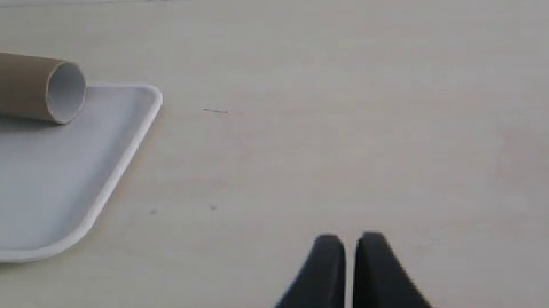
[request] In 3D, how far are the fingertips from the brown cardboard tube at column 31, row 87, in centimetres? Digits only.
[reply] 41.1
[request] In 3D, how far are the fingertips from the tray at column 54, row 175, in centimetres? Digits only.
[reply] 36.5
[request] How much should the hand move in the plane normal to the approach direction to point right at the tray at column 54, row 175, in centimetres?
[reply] left by 21.4; down by 10.7
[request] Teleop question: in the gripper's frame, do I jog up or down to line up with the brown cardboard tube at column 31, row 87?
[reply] down
